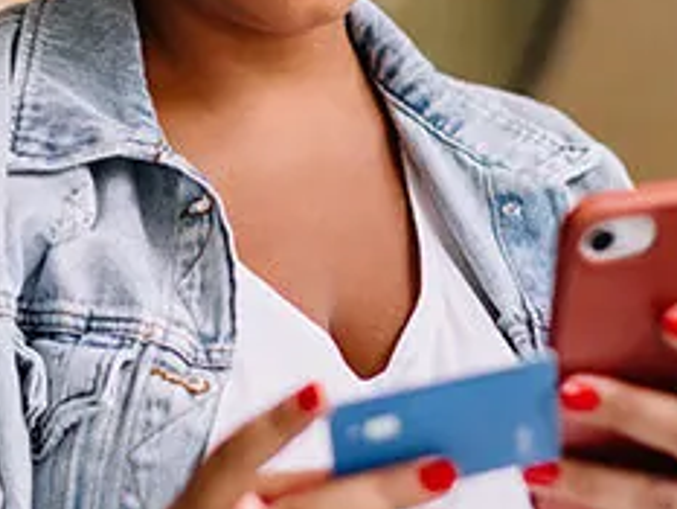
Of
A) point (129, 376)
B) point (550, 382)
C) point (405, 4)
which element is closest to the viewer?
point (550, 382)

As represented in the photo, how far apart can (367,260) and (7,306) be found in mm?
261

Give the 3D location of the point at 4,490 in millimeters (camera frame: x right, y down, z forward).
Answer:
(-169, 119, 1279)

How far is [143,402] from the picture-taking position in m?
1.33

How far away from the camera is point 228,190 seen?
145 centimetres

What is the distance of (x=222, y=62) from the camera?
1.49 meters

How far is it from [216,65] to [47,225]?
19 cm

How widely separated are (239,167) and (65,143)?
0.14 metres

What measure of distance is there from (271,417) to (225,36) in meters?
0.62

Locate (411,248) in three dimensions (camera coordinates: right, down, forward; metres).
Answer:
(0.04, 0.00, 1.48)

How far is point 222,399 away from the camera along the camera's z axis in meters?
1.35

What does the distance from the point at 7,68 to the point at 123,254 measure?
0.13 metres

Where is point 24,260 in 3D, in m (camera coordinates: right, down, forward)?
(-0.17, 0.00, 1.34)

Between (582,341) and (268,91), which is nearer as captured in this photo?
(582,341)

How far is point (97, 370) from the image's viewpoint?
4.38ft

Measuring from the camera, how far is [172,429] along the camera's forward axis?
133cm

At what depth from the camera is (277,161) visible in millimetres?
1487

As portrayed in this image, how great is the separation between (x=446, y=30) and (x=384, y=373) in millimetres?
2020

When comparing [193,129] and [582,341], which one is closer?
[582,341]

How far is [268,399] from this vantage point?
1.36 m

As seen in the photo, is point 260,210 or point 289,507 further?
point 260,210

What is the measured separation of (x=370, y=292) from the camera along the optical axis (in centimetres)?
145

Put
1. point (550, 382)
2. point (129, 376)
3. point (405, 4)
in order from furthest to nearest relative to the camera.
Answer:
1. point (405, 4)
2. point (129, 376)
3. point (550, 382)
